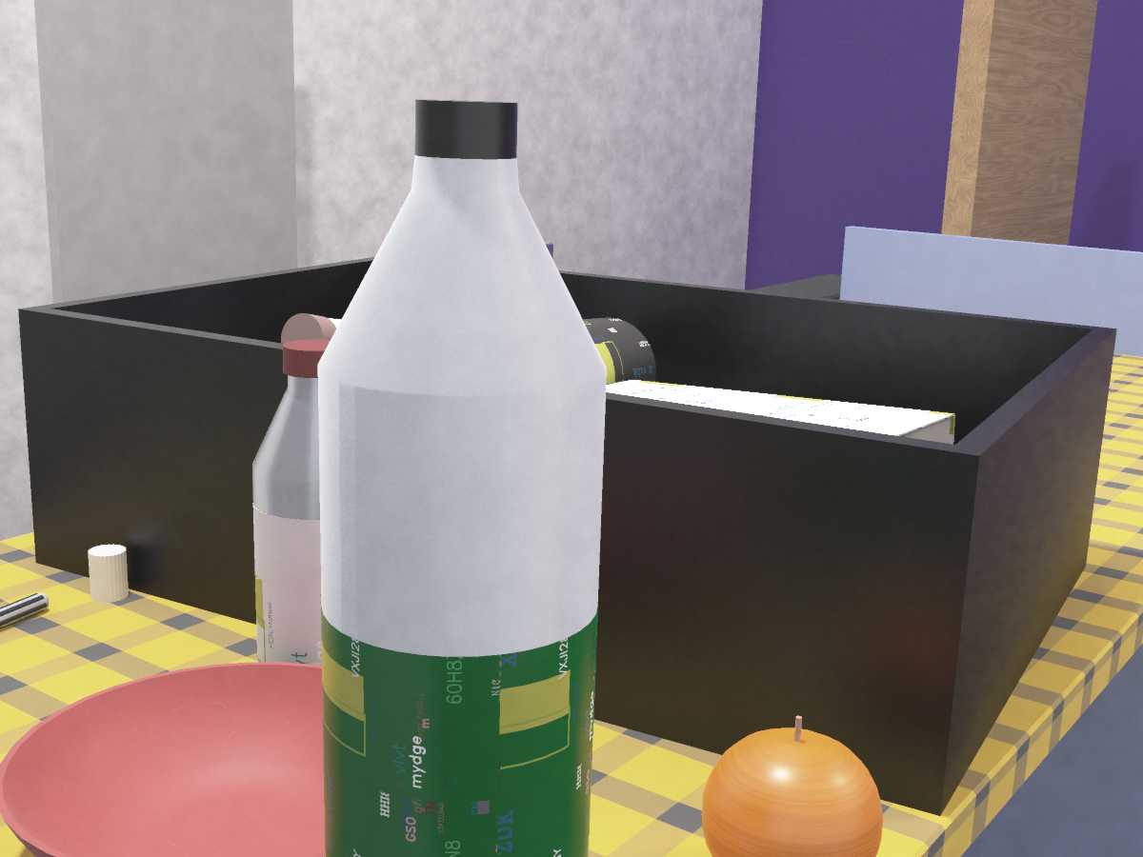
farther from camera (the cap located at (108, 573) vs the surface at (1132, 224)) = the surface at (1132, 224)
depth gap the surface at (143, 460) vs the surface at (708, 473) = 18.7 cm
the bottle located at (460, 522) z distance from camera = 38.0 cm
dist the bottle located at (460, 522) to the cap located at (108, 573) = 51.7 cm
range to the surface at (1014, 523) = 67.2 cm
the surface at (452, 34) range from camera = 376.3 cm
